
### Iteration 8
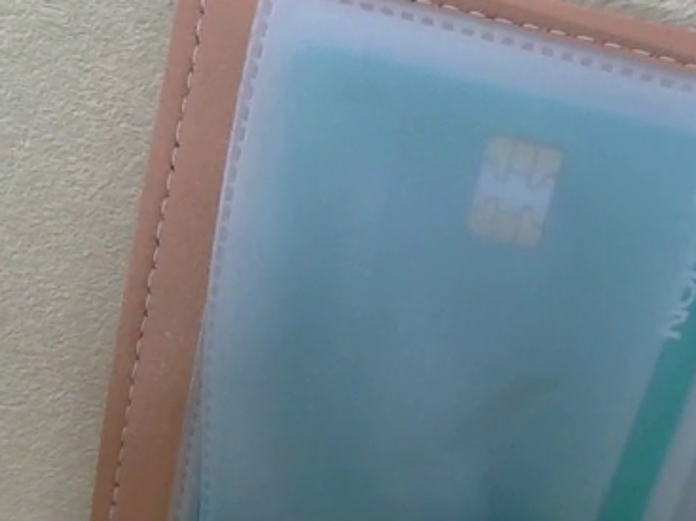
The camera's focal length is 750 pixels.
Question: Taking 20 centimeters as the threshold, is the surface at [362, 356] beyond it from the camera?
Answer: No

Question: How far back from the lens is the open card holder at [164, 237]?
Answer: 9.7 centimeters


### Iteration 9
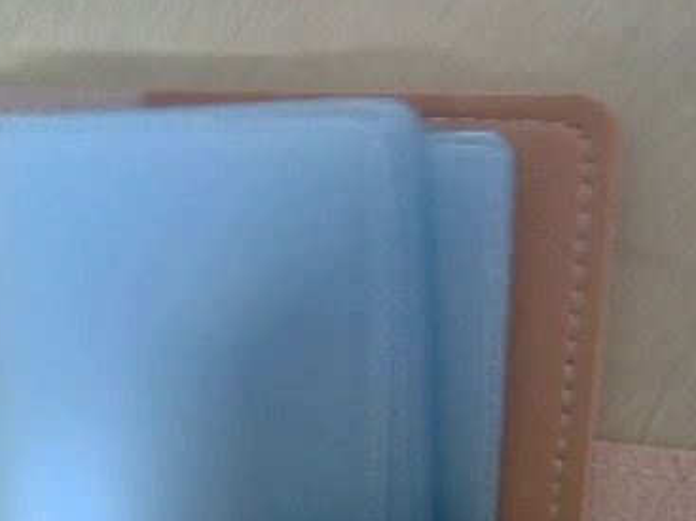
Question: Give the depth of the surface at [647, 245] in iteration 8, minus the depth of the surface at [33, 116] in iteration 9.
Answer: -2.1 centimeters


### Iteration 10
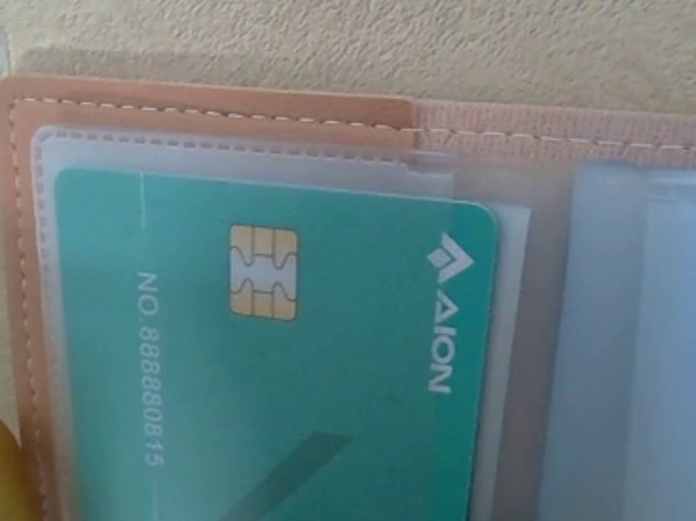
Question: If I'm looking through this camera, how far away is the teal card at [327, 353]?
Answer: 9.1 centimeters

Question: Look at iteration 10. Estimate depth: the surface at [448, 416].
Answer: 8.9 centimeters

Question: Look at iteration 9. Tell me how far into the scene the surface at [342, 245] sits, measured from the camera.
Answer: 9.0 centimeters


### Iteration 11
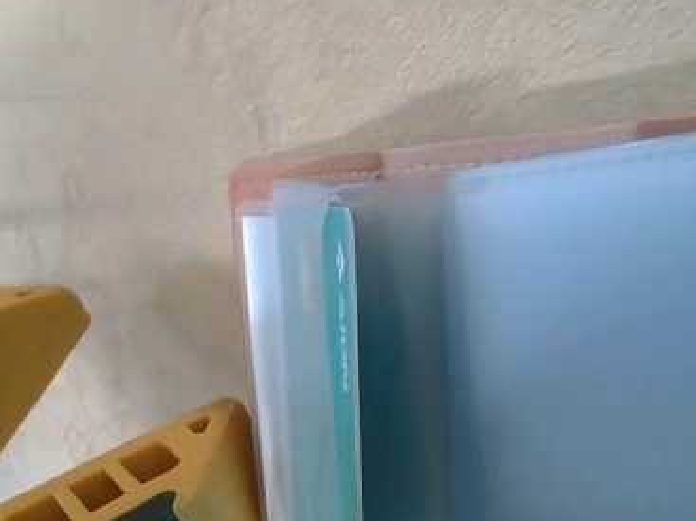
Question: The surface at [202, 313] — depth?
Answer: 19.4 centimeters

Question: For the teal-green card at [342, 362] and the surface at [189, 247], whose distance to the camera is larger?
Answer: The surface at [189, 247]

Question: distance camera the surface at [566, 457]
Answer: 9.3 centimeters


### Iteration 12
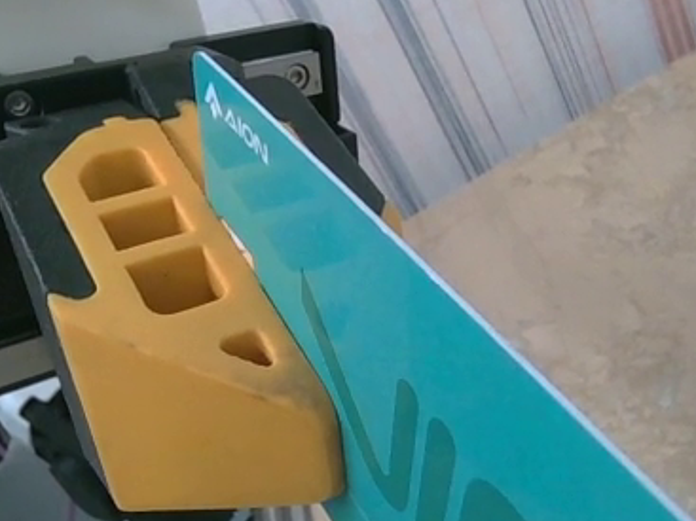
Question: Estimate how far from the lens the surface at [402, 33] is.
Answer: 68.3 centimeters

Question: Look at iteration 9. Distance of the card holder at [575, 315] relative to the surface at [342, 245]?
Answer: 3.0 centimeters

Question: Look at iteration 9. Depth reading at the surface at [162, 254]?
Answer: 9.5 centimeters

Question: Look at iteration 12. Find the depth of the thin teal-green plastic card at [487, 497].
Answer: 6.2 centimeters

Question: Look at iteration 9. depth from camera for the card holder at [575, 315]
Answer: 9.0 centimeters

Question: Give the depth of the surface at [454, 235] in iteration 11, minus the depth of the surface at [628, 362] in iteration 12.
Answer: -31.5 centimeters

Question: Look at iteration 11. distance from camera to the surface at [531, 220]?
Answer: 9.4 centimeters

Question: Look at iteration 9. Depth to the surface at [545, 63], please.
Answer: 8.9 centimeters

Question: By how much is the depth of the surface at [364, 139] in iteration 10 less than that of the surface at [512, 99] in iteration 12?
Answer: 63.5 centimeters

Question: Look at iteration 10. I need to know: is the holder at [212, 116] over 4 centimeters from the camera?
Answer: Yes

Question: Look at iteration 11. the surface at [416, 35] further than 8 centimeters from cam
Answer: Yes

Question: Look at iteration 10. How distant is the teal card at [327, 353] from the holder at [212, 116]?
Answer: 3.3 centimeters

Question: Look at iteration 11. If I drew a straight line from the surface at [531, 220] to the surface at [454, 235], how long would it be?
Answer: 1.5 centimeters

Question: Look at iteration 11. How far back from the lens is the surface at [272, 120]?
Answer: 15.0 centimeters

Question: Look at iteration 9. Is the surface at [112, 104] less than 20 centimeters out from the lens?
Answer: Yes

